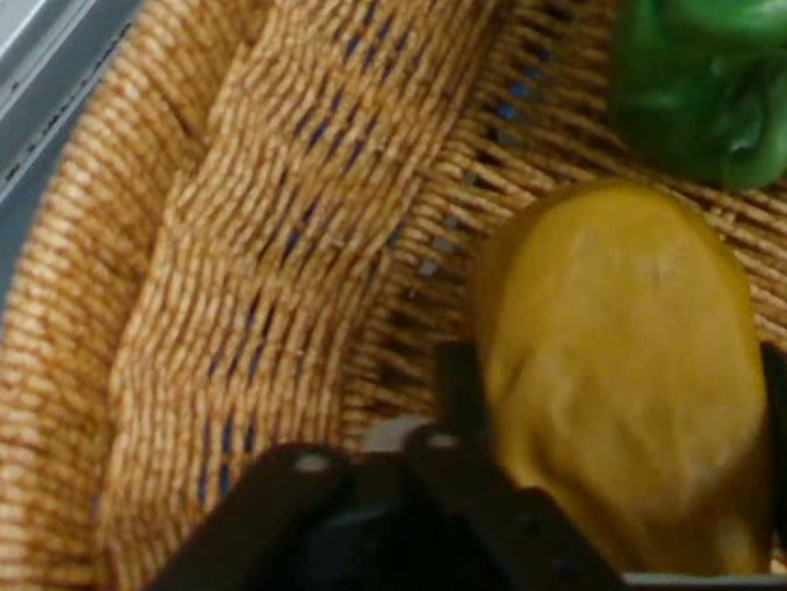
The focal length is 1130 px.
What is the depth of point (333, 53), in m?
0.233
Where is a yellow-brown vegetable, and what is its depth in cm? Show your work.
Pixel: (614, 313)
Edges: (489, 408), (760, 364)
Size in pixels = √((760 − 489)² + (408 − 364)²) = 275 px
Real size ≈ 3.8 cm
Distance = focal length × real size ÷ size in pixels = 1130 × 3.8 ÷ 275 = 15.6 cm
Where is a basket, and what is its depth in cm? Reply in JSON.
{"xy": [359, 66], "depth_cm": 23.8}
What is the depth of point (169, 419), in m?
0.207
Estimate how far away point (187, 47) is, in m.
0.191
